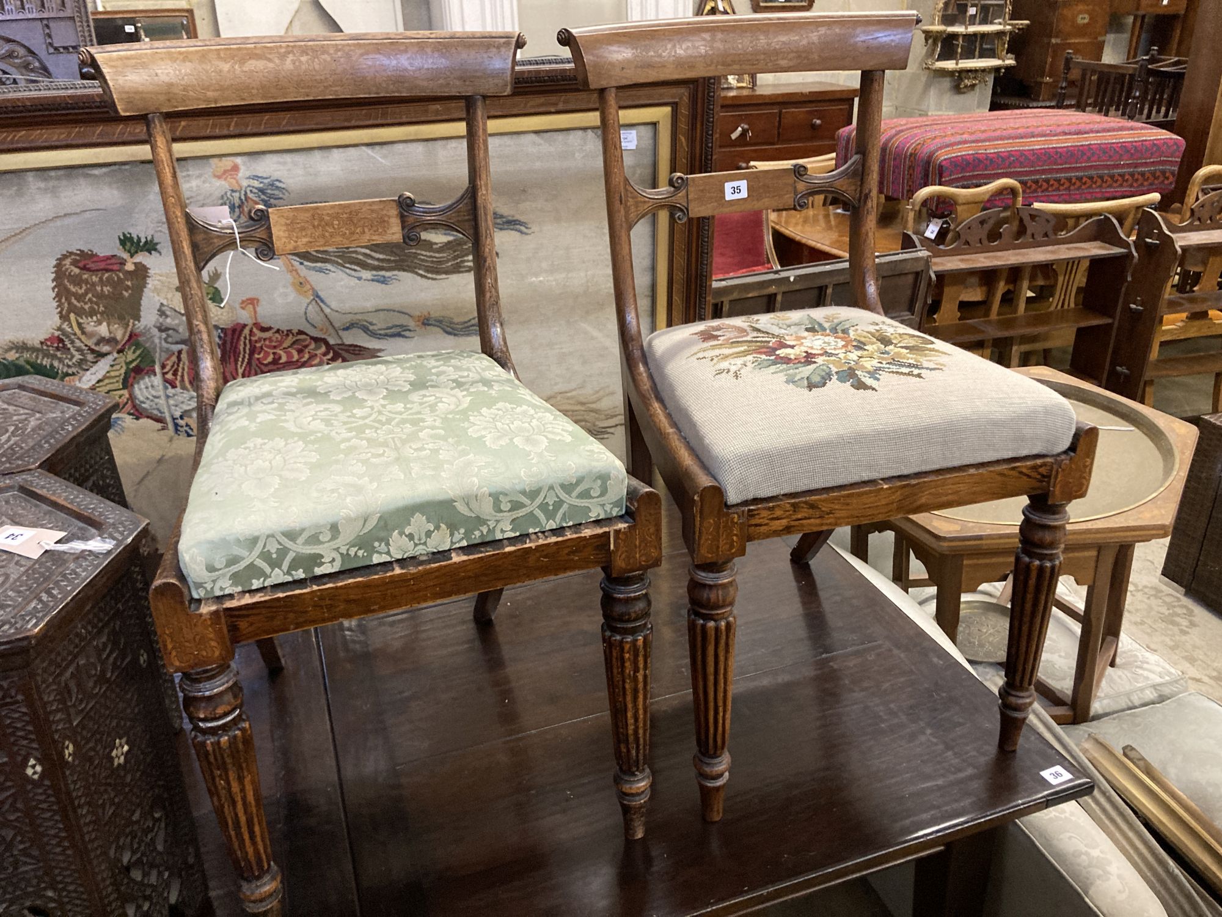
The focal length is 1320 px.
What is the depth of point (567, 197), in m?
1.97
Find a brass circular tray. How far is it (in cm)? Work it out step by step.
Location: (1112, 469)
Edge pixels: (936, 513), (1163, 433)
Size in the image = sqrt((1163 - 936)^2 + (513 - 433)^2) = 241 px
Actual size ≈ 35.4 cm
Depth = focal length * actual size / size in the image = 1320 * 35.4 / 241 = 193.9 cm
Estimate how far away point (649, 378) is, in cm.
151.4
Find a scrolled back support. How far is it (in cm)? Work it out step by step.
Location: (304, 68)
Edge pixels: (84, 65), (513, 57)
Size in the image = sqrt((513 - 84)^2 + (65 - 57)^2) = 429 px
Actual size ≈ 46.4 cm
Depth = focal length * actual size / size in the image = 1320 * 46.4 / 429 = 142.8 cm
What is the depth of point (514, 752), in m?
1.54
